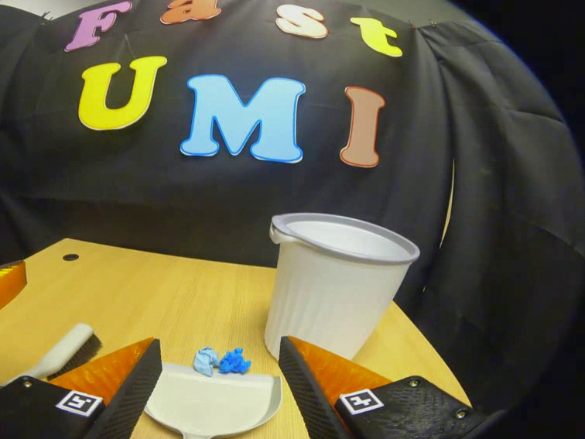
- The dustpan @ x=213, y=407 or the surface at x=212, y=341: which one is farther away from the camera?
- The surface at x=212, y=341.
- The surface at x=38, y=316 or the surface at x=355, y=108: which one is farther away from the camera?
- The surface at x=355, y=108.
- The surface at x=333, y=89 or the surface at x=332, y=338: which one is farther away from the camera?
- The surface at x=333, y=89.
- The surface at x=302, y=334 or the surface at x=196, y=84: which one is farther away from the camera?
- The surface at x=196, y=84.
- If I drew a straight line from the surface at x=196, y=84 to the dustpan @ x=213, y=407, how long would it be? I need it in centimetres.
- 81.4 cm.
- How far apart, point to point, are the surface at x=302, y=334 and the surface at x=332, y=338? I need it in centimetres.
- 4.0 cm.
